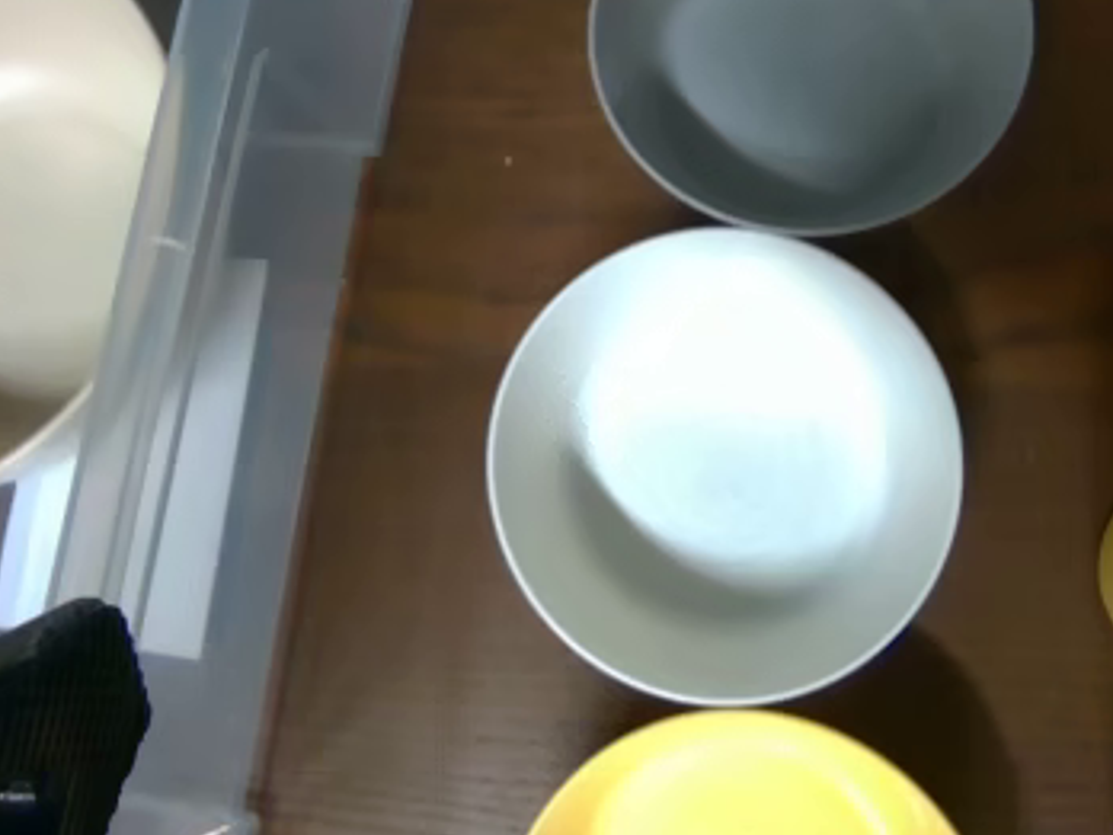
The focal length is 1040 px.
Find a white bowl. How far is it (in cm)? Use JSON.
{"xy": [727, 439], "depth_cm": 30.4}
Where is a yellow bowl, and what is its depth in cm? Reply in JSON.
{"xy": [734, 804], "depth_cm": 28.7}
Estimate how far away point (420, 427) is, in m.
0.319
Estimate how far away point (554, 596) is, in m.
0.265
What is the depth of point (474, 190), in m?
0.332
